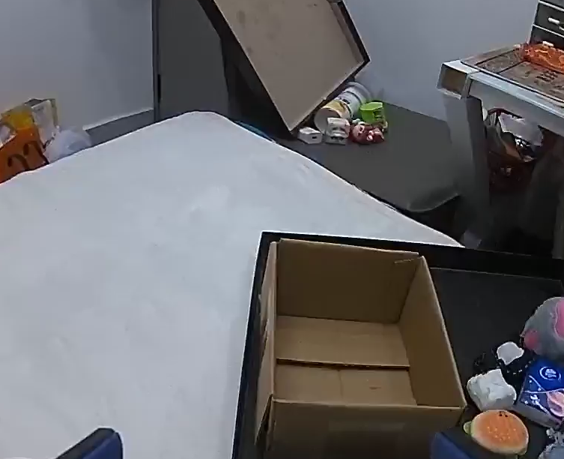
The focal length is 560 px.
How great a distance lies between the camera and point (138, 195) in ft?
2.500

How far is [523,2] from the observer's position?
955 mm

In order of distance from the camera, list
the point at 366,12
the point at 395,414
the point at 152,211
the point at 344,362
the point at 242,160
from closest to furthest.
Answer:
1. the point at 395,414
2. the point at 344,362
3. the point at 152,211
4. the point at 242,160
5. the point at 366,12

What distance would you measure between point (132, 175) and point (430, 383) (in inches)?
21.29

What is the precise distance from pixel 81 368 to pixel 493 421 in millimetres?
385

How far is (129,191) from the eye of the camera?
0.770 meters

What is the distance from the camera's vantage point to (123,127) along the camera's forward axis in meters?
1.862

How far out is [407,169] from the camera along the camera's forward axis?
94.5 cm

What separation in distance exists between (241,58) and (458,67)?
0.411m

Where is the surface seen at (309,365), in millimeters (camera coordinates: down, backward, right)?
(127, -511, 26)

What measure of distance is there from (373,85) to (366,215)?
0.614 meters

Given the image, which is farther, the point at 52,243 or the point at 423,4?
the point at 423,4

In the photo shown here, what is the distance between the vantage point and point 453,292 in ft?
2.046

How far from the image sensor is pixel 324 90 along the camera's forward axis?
1087 millimetres

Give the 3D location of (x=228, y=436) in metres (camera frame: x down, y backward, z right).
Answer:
(0.173, -0.445, -0.045)

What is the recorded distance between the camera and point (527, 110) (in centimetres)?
61.3

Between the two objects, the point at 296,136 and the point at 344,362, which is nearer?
the point at 344,362

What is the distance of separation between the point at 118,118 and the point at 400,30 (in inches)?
42.59

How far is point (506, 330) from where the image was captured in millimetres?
580

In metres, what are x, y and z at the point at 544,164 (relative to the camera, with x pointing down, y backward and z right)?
(-0.143, -1.031, 0.526)

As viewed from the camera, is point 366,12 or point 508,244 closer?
point 508,244

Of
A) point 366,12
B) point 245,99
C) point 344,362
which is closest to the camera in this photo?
point 344,362

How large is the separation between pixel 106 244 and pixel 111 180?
163mm
